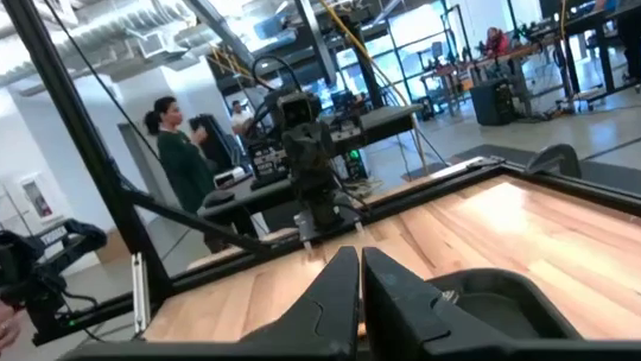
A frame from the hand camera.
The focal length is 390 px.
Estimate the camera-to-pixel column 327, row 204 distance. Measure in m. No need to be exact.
0.8 metres
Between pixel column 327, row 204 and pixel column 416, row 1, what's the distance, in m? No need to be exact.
5.2 metres
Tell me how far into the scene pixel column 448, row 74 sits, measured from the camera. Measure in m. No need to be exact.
5.3 metres
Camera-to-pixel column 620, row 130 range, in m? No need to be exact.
3.2 metres
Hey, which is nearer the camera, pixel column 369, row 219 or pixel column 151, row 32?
pixel column 369, row 219
